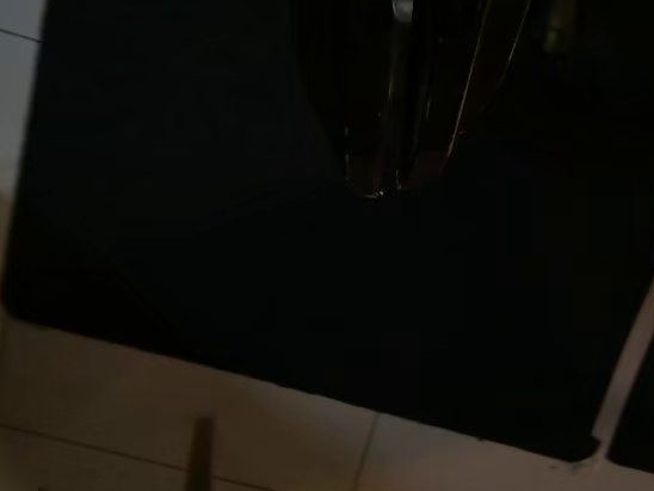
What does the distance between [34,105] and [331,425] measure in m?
0.64

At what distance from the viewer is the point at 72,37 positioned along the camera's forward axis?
0.65m

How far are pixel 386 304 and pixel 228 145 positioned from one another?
0.32 meters

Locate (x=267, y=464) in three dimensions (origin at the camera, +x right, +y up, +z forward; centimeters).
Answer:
(-9.4, -35.1, 76.2)

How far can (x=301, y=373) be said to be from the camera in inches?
28.69

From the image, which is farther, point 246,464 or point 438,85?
point 246,464

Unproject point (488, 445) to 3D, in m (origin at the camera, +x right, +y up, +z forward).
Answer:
(0.257, -0.316, 0.738)

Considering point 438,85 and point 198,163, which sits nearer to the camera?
point 438,85

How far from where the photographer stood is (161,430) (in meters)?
0.76

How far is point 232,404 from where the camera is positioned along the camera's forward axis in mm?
744

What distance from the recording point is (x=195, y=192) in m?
0.68

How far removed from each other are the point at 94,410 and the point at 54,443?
9.6 cm

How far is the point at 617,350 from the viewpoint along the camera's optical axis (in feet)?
2.30

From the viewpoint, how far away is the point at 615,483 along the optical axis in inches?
29.31

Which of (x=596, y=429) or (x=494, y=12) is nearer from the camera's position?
(x=494, y=12)

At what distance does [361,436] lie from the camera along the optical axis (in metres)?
0.75

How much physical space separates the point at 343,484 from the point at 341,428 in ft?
0.33

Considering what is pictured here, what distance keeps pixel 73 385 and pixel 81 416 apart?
0.05 meters

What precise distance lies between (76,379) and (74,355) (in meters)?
0.04

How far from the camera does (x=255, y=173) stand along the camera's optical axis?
0.67 meters

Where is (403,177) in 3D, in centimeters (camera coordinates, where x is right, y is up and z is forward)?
(1.5, 1.3, 9.1)
